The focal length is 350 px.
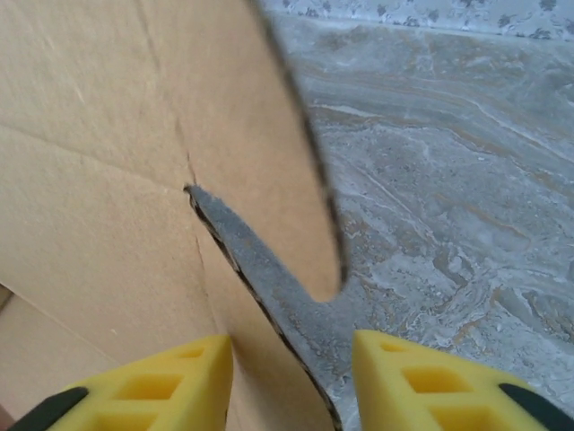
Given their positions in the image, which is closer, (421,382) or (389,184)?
(421,382)

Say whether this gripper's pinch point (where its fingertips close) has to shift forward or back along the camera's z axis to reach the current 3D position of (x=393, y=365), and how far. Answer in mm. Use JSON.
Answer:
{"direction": "back", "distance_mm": 23}

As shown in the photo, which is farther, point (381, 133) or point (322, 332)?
point (381, 133)

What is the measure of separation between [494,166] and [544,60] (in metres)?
0.11

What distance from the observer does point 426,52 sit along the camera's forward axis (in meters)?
0.32

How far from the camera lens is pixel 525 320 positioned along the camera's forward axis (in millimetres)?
209

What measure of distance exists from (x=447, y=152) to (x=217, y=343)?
24.7cm

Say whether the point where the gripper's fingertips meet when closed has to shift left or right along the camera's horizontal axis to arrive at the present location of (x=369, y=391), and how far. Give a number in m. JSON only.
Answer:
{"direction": "right", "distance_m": 0.017}

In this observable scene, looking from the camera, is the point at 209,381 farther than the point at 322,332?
No

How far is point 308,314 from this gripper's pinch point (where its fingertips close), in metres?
0.15

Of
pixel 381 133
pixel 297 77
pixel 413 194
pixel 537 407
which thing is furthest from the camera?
pixel 297 77

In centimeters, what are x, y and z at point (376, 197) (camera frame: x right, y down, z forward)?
(6.7, -1.4, 26.9)

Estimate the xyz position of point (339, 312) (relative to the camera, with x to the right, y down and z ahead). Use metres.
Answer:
(0.035, 0.066, 0.238)

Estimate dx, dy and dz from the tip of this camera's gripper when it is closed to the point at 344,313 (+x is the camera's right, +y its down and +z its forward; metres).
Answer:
(0.037, 0.031, 0.144)

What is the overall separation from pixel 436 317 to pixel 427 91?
0.624 feet

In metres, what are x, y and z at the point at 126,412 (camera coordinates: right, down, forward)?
(-0.027, 0.033, 0.058)

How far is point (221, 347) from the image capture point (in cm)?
8.3

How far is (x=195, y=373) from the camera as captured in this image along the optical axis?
69 millimetres

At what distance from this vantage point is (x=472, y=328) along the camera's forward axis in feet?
0.70

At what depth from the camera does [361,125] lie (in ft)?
0.99

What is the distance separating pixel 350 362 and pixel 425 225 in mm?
108

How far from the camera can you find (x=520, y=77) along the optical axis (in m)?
0.28

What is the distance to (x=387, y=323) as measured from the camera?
22.8cm

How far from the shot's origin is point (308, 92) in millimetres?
333

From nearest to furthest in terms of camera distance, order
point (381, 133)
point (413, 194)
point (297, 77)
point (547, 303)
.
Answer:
point (547, 303), point (413, 194), point (381, 133), point (297, 77)

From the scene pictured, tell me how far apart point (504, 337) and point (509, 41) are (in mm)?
250

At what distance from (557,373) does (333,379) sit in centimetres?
12.6
